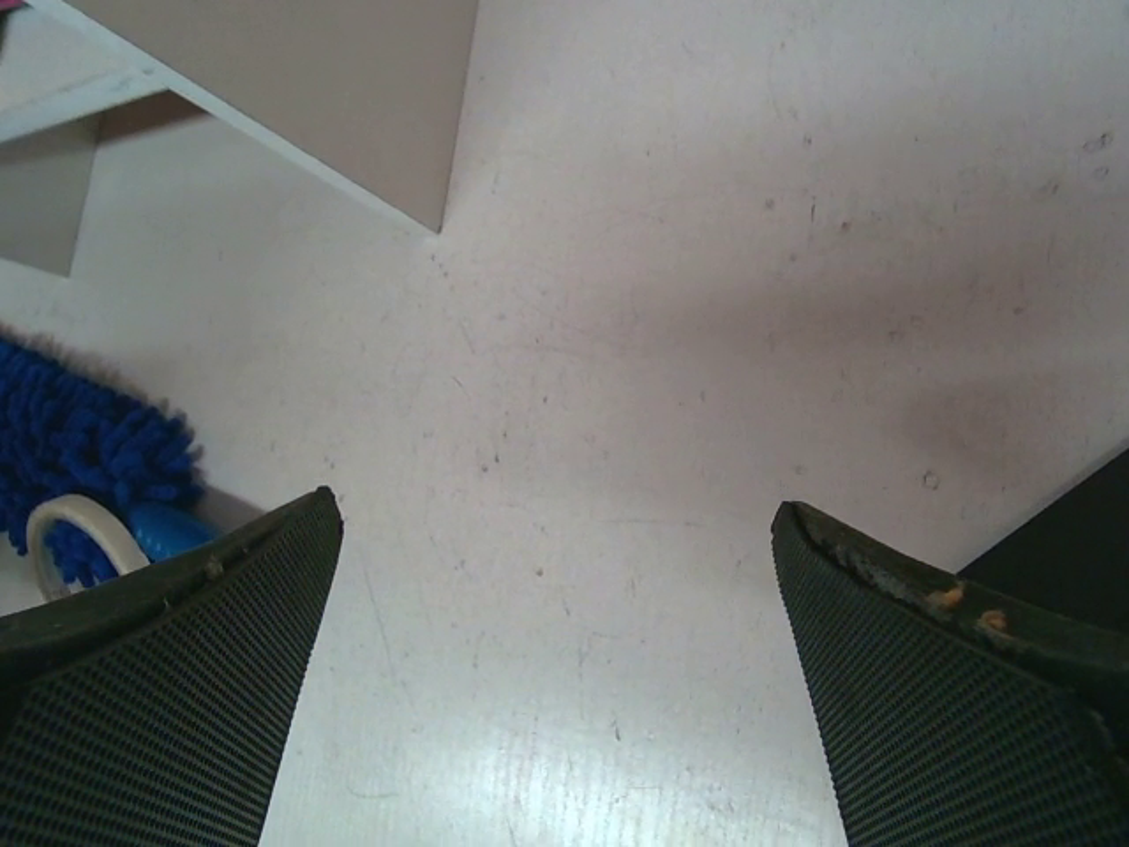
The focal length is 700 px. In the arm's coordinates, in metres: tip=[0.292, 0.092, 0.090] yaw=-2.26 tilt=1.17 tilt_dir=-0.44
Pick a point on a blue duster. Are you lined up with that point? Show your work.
Blue duster: pixel (76, 436)
Where the gripper would land if lowered straight down: (686, 539)
Gap right in the image ≈ -0.314 m
Gap up in the image ≈ 0.059 m
Image right, in the arm's axes = (cos(yaw), sin(yaw)) = (cos(-2.26), sin(-2.26)) = (-0.636, -0.772)
Image up, in the arm's axes = (-sin(yaw), cos(yaw)) = (0.772, -0.636)
Move = gap right * image right + gap up * image up = -0.314 * (-0.636, -0.772) + 0.059 * (0.772, -0.636) = (0.245, 0.205) m
New position = tip + move = (0.292, 0.092) + (0.245, 0.205) = (0.537, 0.297) m
Length of the move = sqrt(0.245^2 + 0.205^2) = 0.319 m
Lined up (within 0.02 m)? 0.319 >= 0.02, so no
